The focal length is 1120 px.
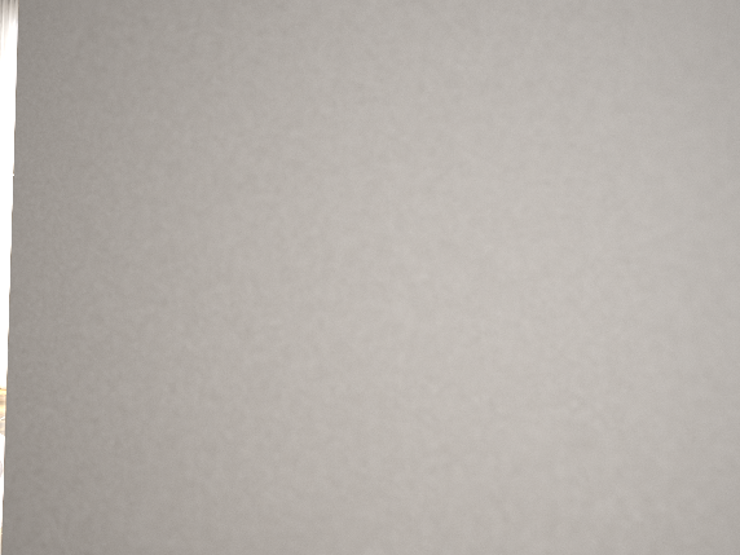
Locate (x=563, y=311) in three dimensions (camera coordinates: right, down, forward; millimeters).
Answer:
(353, 53, 2186)

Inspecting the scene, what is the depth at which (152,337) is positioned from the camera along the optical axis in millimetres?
2317

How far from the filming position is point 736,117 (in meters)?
2.09

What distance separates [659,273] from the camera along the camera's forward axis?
215 centimetres

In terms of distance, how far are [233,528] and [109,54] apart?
0.95 meters

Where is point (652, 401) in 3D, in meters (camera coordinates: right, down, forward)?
(0.50, 0.21, 2.19)

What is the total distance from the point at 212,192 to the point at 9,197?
4492 millimetres

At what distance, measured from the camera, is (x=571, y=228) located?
2163mm

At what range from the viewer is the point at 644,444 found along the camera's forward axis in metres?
2.20

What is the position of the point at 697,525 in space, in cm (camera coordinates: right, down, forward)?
(57, 41, 220)

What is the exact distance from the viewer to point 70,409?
2.36 meters

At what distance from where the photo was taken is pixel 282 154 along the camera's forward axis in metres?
2.23

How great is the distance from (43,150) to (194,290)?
43 centimetres

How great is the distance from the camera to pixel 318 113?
220 cm

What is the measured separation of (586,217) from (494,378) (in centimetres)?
34

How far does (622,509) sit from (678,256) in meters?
0.46

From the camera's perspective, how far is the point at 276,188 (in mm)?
2238

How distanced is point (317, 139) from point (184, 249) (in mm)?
350
